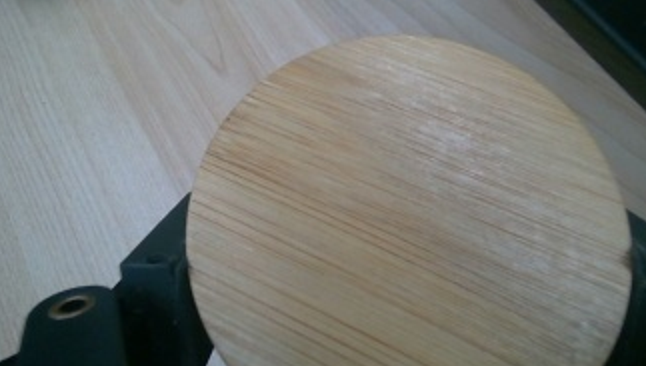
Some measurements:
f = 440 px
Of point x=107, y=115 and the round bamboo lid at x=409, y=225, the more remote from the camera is point x=107, y=115.
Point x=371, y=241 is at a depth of 6.0 centimeters.
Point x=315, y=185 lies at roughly 6.3 centimeters from the camera.
